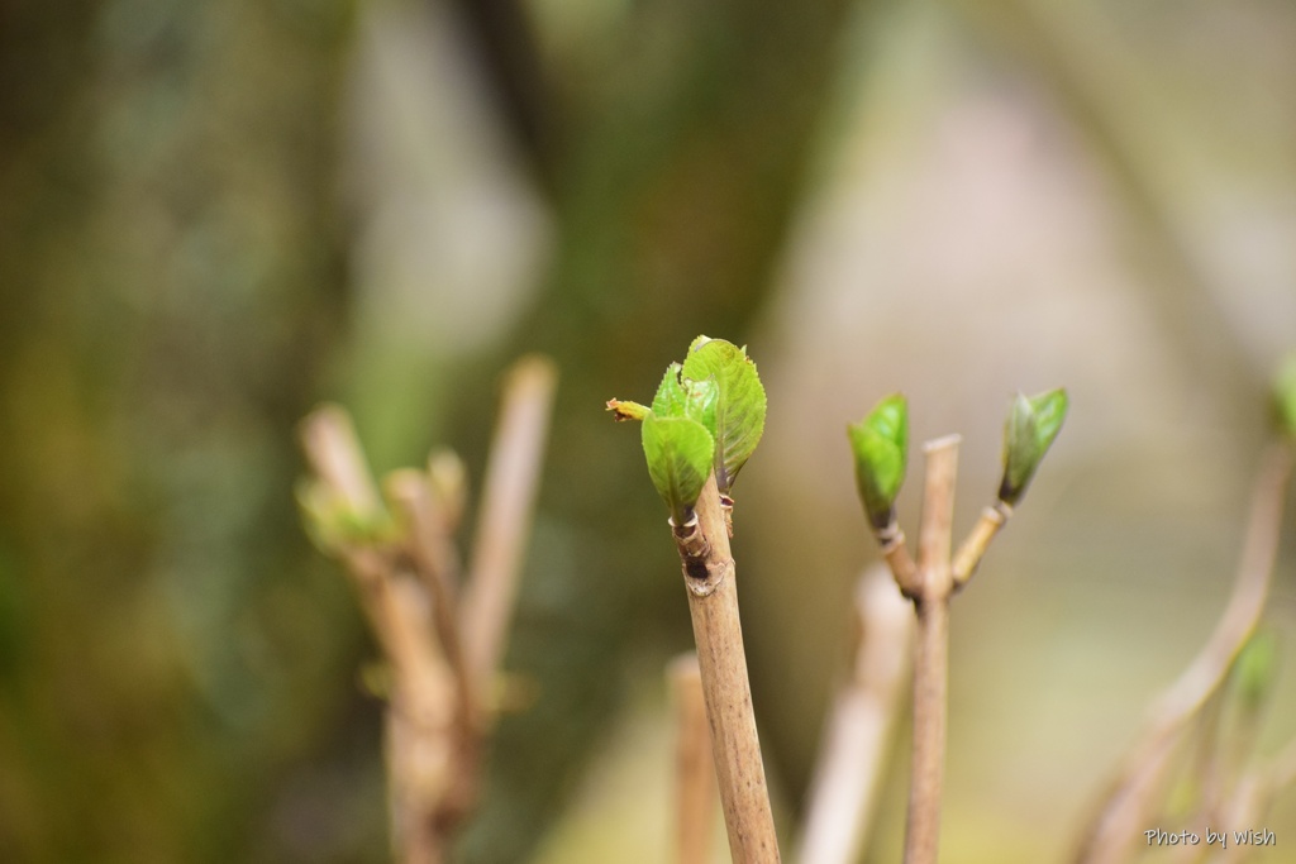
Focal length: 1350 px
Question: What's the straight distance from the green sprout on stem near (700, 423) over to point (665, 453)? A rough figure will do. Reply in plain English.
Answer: The distance is about 1cm.

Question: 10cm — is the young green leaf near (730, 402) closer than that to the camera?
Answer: No.

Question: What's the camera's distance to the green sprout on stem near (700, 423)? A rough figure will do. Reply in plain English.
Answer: Estimated at 18cm.

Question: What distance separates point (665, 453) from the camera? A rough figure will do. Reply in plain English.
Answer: The camera is 17cm from point (665, 453).

